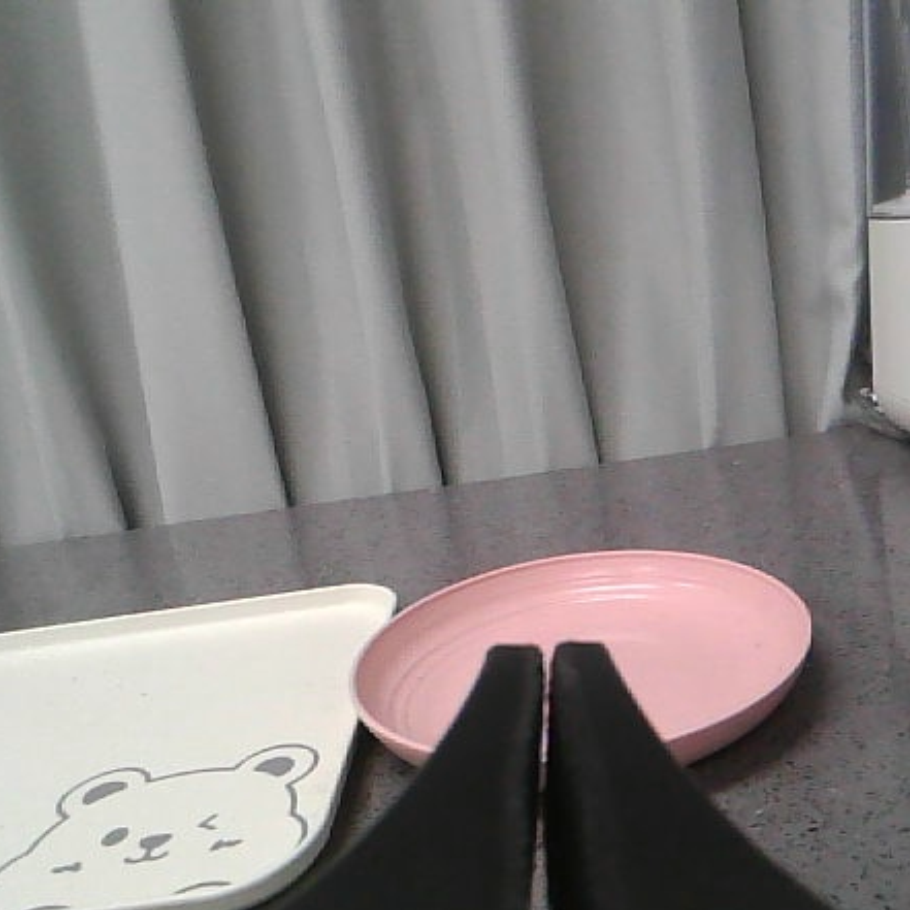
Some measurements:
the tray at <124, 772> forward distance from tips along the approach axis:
25.6 centimeters
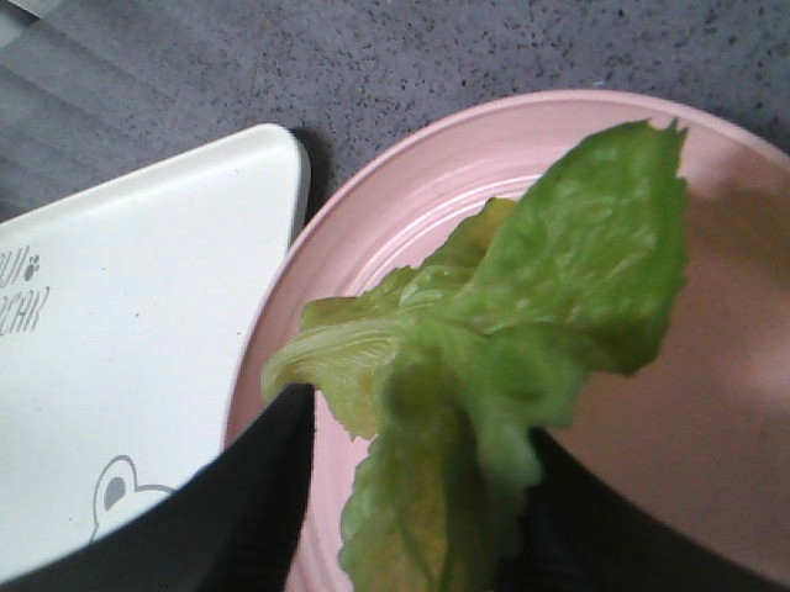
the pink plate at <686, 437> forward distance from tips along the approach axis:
2.4 centimeters
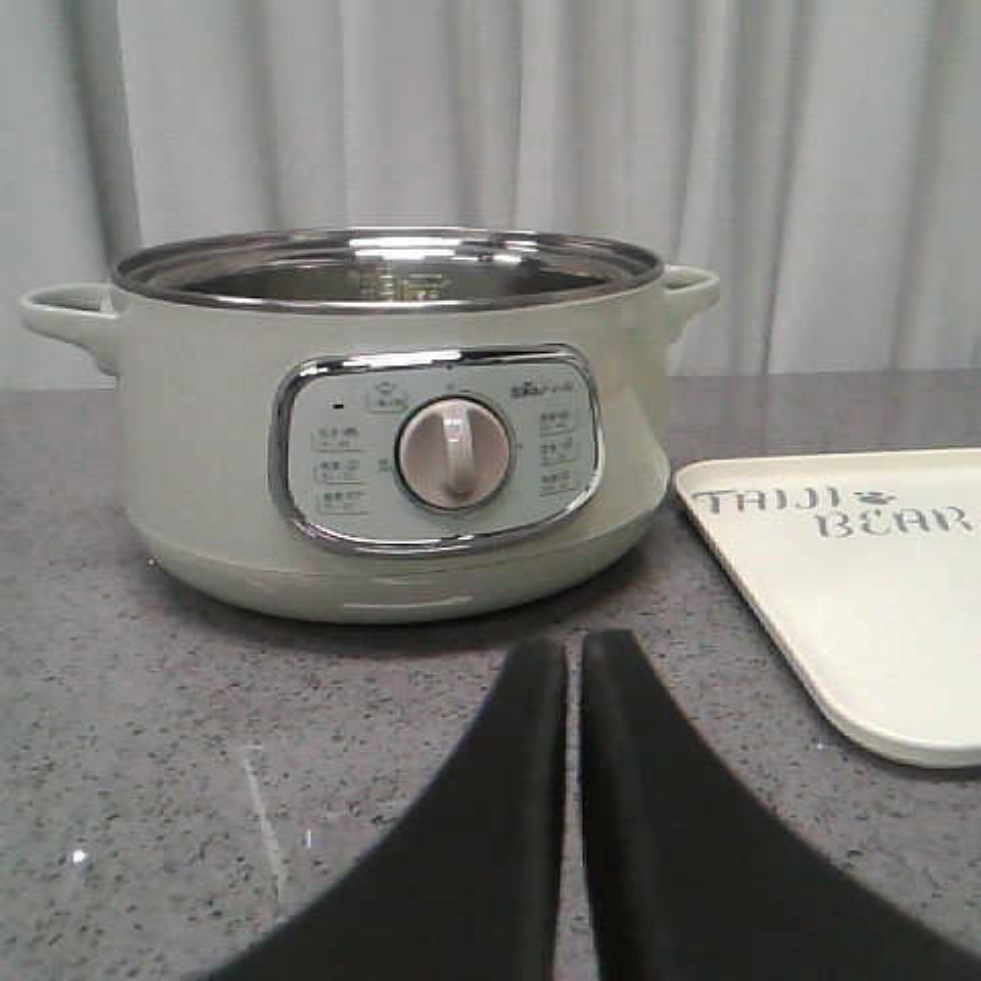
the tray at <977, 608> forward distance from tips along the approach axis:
26.1 centimeters
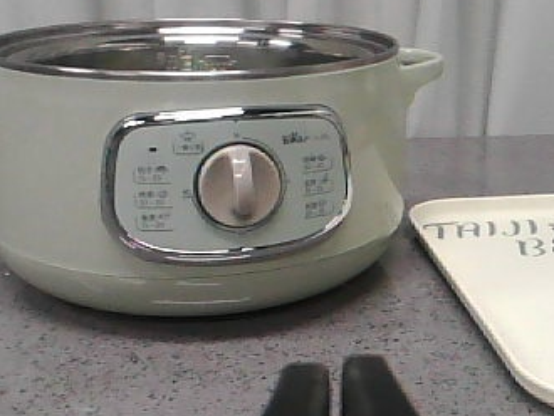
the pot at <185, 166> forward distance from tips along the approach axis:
26.0 centimeters
